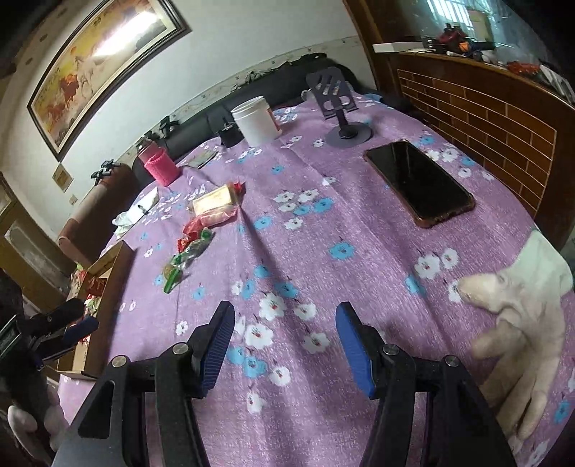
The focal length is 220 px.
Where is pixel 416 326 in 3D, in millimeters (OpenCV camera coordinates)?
(96, 58, 133)

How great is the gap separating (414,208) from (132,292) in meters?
0.44

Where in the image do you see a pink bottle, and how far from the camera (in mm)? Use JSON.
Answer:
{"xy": [158, 163], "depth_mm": 561}

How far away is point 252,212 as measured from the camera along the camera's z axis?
30.9cm

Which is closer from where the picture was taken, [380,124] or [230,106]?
[380,124]

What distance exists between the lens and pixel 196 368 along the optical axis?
0.07 metres

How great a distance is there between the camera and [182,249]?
0.32m

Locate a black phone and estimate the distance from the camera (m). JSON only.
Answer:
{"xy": [419, 183], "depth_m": 0.205}

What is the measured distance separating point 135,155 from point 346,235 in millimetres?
2114

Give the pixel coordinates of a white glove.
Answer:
(518, 323)

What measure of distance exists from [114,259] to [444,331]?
2.012 feet

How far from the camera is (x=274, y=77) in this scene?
1199 millimetres

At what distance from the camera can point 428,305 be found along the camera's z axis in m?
0.14

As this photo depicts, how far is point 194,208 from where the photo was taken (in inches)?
14.04

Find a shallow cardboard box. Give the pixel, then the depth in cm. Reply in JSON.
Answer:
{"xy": [108, 264], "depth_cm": 42.9}

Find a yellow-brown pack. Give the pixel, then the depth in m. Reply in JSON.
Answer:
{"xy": [215, 198], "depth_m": 0.345}

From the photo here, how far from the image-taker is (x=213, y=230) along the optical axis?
32.2 centimetres

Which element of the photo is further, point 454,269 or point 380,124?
point 380,124

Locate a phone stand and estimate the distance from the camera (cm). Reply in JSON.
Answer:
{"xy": [345, 108], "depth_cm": 29.3}

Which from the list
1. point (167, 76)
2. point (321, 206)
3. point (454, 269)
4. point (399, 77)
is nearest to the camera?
point (454, 269)

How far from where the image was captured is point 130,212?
63.0 cm

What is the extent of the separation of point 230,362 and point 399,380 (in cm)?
15.7

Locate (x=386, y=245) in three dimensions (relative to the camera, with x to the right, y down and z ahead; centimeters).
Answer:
(9.4, -0.2, 18.7)
